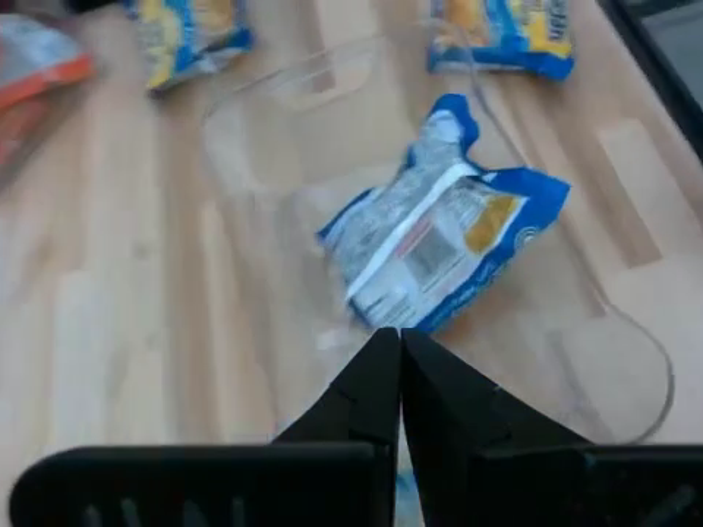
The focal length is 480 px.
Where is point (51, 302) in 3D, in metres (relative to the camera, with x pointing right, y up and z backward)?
(-0.250, -0.032, -0.393)

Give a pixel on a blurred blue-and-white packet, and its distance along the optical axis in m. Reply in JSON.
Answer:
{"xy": [429, 240], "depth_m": 0.259}

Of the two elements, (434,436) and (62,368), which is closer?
(434,436)

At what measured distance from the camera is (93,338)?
375mm

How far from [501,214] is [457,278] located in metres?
0.040

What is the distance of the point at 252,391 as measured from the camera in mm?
339

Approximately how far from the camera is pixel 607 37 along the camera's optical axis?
0.392 m

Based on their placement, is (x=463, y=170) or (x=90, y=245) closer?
(x=463, y=170)

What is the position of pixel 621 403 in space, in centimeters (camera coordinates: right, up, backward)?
(16.5, -8.5, -28.6)

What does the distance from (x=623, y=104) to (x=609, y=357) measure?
0.656 ft

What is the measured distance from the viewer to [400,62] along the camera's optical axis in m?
0.421

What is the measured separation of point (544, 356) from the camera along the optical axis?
306 millimetres

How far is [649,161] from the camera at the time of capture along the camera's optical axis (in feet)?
1.125

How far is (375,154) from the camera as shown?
15.29 inches

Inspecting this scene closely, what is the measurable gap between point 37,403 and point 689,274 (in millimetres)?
482

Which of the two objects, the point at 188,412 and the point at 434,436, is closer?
the point at 434,436

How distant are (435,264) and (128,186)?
12.00 inches

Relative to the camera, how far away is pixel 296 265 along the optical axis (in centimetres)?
36.3
